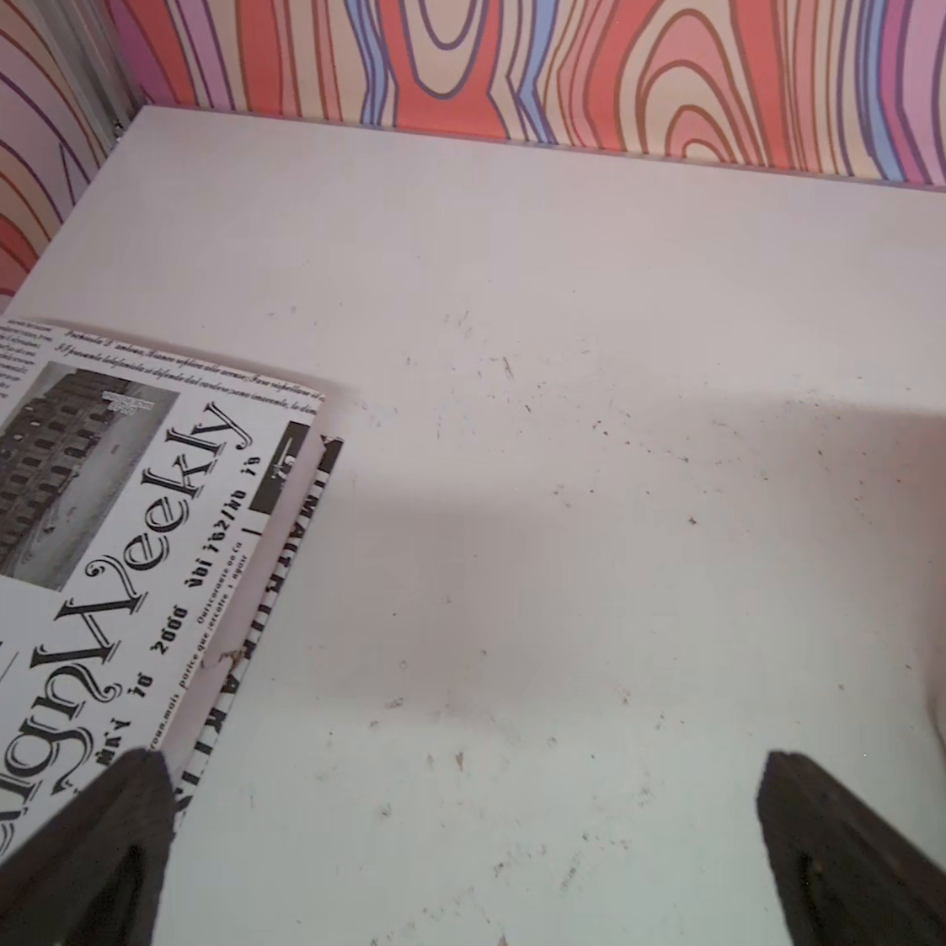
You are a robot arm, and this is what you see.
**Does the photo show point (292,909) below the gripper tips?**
Yes.

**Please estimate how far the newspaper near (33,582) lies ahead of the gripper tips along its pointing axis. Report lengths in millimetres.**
Approx. 116 millimetres.

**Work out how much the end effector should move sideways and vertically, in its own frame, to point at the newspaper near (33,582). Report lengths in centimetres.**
18.1 centimetres to the left and 5.0 centimetres down.

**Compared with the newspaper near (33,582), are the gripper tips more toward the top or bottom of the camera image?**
Bottom.

